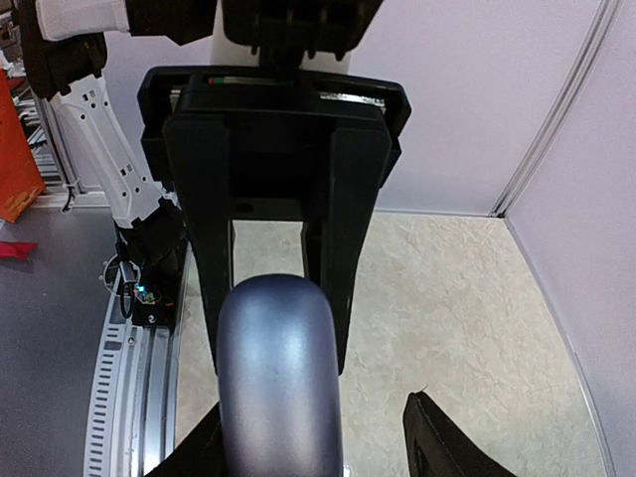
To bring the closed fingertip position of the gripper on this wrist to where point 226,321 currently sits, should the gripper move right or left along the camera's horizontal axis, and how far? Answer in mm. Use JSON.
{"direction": "left", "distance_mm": 22}

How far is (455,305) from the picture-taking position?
569 millimetres

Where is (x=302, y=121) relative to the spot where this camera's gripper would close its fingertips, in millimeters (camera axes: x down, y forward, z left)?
(-89, 10, 7)

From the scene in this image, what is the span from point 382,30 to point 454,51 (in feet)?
0.457

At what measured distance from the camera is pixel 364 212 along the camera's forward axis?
100 mm

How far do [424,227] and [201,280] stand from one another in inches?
25.85

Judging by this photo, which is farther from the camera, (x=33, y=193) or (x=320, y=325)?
(x=33, y=193)

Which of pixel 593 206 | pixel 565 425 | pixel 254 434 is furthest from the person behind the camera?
pixel 593 206

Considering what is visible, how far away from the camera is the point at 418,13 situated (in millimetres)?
439

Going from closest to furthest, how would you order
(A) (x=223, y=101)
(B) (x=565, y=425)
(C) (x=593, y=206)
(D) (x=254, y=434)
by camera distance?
(D) (x=254, y=434) → (A) (x=223, y=101) → (B) (x=565, y=425) → (C) (x=593, y=206)

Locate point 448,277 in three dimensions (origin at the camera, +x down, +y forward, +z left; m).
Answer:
(0.077, 0.610, -0.245)

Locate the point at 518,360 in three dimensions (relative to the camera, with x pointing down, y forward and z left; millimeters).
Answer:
(219, 505, -354)

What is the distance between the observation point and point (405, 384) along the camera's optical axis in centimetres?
45.9

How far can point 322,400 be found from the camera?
6.5 cm

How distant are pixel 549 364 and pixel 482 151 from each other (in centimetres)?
46.1

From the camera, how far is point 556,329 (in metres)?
0.559

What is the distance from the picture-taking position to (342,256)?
9.7 cm

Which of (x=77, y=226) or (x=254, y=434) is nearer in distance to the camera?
(x=254, y=434)

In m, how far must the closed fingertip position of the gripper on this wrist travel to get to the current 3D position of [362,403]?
0.388

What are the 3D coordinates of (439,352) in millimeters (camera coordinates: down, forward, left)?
(185, 502, -194)

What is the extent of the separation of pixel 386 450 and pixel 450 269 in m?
0.365

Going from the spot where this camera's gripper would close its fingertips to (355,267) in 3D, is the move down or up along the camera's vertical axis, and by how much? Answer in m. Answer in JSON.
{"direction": "up", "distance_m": 0.044}

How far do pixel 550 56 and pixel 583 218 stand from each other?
333 millimetres

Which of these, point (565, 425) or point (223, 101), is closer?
point (223, 101)

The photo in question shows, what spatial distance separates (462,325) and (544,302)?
9.23 inches

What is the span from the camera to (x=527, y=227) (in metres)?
0.721

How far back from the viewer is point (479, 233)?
713mm
